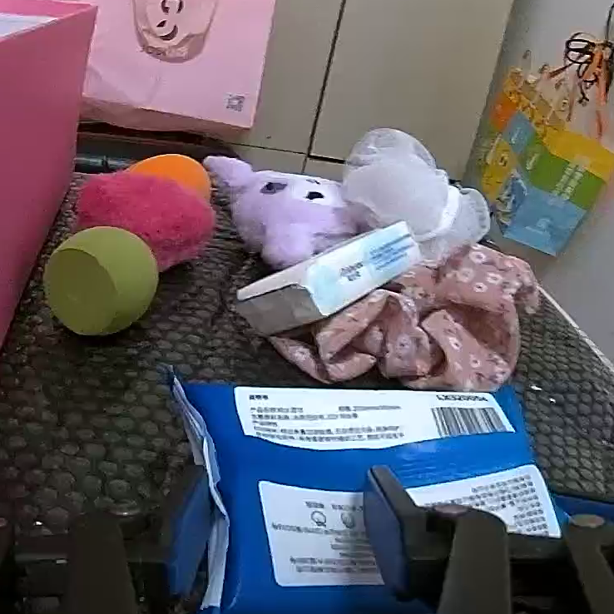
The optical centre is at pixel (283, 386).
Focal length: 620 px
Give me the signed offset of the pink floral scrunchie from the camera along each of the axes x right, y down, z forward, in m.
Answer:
(0.056, -0.004, 0.236)
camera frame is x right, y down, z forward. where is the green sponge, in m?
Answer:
(-0.064, -0.021, 0.211)
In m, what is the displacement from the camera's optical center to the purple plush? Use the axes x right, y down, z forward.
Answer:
(0.001, -0.062, 0.301)
